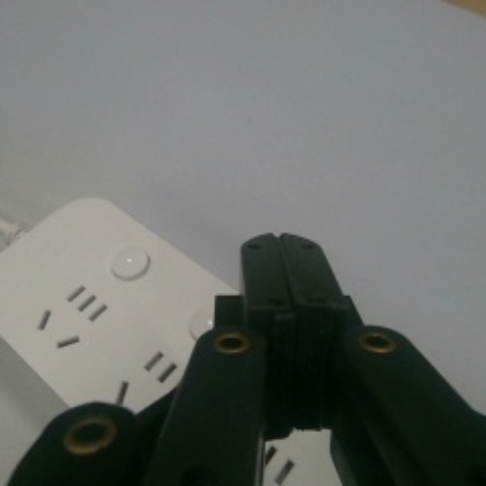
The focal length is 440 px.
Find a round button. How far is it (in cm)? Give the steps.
Pixel: (130, 264)
Endpoints: (116, 276), (144, 249)
Size in the image = sqrt((144 - 116)^2 + (276 - 249)^2) = 39 px
Actual size: about 1.5 cm
Depth = focal length * actual size / size in the image = 440 * 1.5 / 39 = 16.9 cm
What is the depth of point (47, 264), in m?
0.174
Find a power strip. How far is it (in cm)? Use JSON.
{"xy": [75, 304], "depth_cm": 16.3}
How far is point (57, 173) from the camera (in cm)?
24.7
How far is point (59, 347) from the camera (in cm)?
15.4
